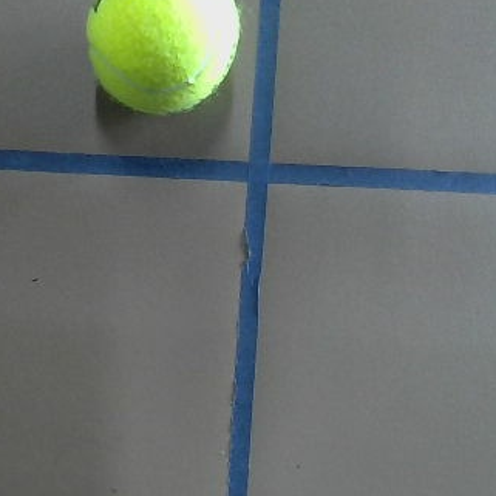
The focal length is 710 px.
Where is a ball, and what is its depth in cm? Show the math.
Pixel: (164, 13)
Edges: (87, 34), (238, 34)
Apparent size = 238 - 87 = 151 px
Actual size: about 6.5 cm
Distance from the camera = focal length * actual size / apparent size = 710 * 6.5 / 151 = 30.6 cm
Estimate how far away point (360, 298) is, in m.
0.355
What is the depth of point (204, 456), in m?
0.362
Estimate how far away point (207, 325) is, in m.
0.359
